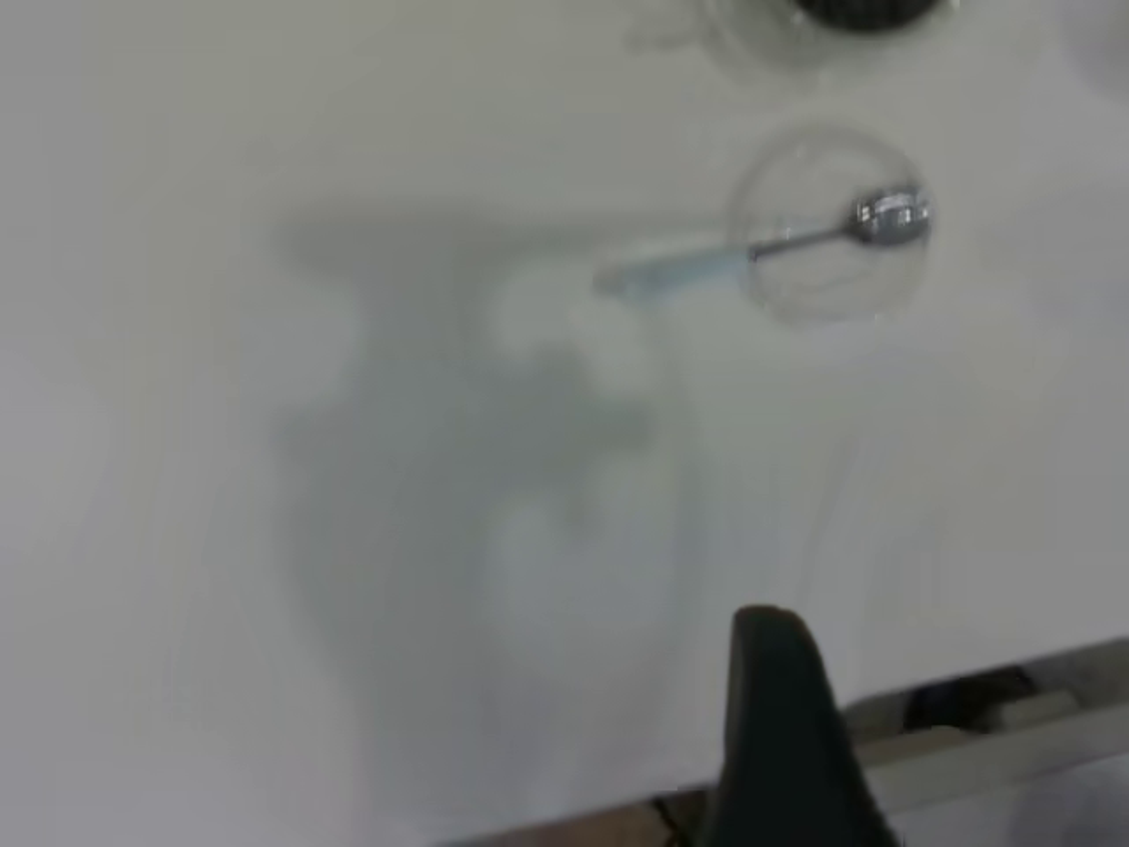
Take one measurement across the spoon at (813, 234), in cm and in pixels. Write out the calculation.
True size ≈ 15.3 cm
Edge pixels: (595, 283), (931, 209)
Size in the image = √((931 − 595)² + (283 − 209)²) = 344 px
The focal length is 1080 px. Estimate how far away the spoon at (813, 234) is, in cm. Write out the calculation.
Distance from the camera = focal length × true size ÷ size in the image = 1080 × 15.3 ÷ 344 = 48.0 cm
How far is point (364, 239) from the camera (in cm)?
46.7
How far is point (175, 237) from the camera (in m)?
0.461
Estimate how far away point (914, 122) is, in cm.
47.7
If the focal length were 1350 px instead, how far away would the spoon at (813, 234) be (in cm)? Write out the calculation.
Distance from the camera = focal length × true size ÷ size in the image = 1350 × 15.3 ÷ 344 = 60.0 cm
